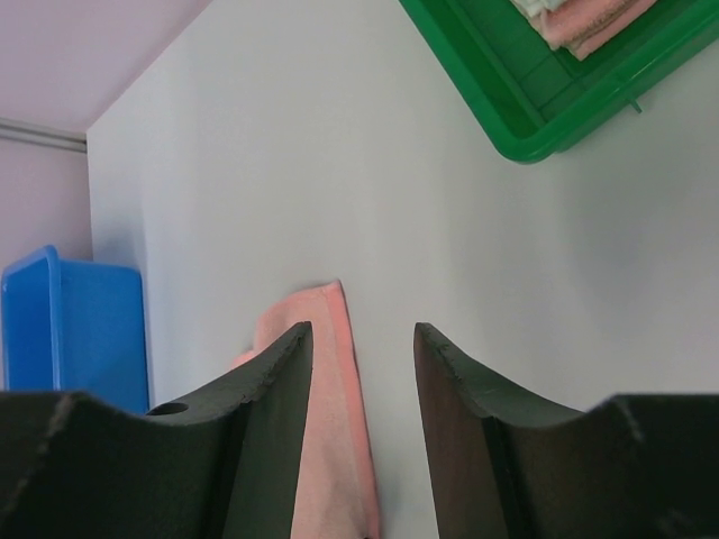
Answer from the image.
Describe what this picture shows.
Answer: A dark two-fingered gripper is over a pink cloth on a white surface, with a blue plastic bin on the left and a green plastic bin holding some cloths at the top right.
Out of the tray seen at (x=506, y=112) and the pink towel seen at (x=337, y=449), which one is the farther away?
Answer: The pink towel.
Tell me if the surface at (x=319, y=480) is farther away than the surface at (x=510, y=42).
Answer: Yes.
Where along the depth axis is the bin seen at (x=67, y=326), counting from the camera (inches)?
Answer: 22.1 inches.
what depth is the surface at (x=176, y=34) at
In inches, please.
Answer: 23.3 inches.
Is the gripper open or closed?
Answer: Open
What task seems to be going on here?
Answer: Handling or sorting small towels
